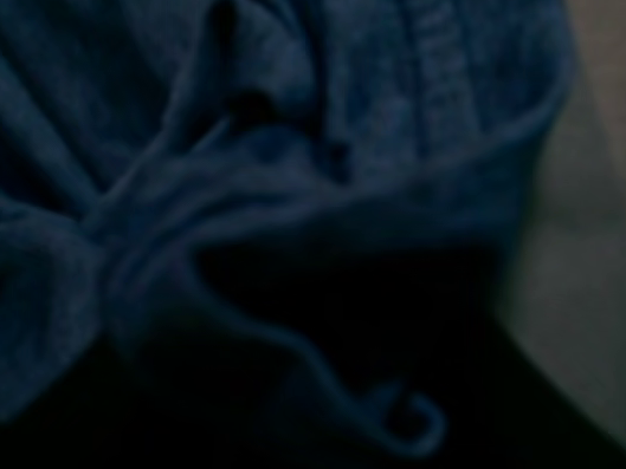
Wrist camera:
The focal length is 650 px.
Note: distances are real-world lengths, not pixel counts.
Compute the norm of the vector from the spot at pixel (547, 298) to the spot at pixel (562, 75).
30mm.
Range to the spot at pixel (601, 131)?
91mm.
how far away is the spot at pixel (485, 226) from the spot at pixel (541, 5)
31mm.
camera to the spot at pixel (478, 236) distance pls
92mm.
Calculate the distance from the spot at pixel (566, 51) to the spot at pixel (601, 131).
12mm.
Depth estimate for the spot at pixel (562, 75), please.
89mm.
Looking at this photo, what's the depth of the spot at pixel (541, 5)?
90mm.
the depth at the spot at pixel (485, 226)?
92mm.
